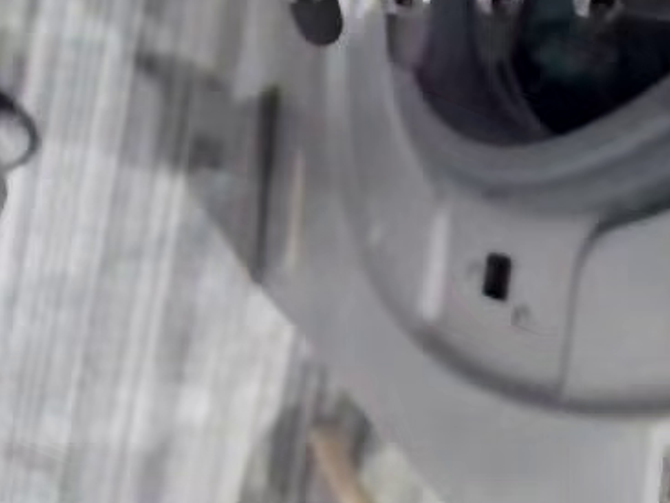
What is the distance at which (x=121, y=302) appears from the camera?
58.1 centimetres

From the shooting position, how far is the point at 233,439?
63.1 centimetres

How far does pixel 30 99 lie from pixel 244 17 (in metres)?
0.204

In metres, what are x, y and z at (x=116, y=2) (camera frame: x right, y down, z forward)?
(-0.199, -0.233, 0.541)

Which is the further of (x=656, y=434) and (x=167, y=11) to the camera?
(x=167, y=11)

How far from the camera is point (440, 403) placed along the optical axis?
248mm

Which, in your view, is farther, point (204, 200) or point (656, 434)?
point (204, 200)

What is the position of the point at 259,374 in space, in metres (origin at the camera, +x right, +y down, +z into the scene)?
(-0.075, 0.127, 0.629)

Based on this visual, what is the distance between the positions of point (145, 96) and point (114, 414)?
0.999 ft

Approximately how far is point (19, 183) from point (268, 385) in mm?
301

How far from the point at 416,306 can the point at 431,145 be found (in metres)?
0.078

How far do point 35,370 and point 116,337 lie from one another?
6.7 cm

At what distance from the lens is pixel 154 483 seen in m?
0.615

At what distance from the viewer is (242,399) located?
62.8 centimetres

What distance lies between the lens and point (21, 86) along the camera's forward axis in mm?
532

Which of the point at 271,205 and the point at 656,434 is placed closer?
the point at 656,434

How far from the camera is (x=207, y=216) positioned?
59.2 cm

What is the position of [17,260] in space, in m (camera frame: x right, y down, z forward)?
(-0.272, 0.004, 0.553)

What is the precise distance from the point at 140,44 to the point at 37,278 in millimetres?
232

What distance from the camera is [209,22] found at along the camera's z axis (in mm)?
564

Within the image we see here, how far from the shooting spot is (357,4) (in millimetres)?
351
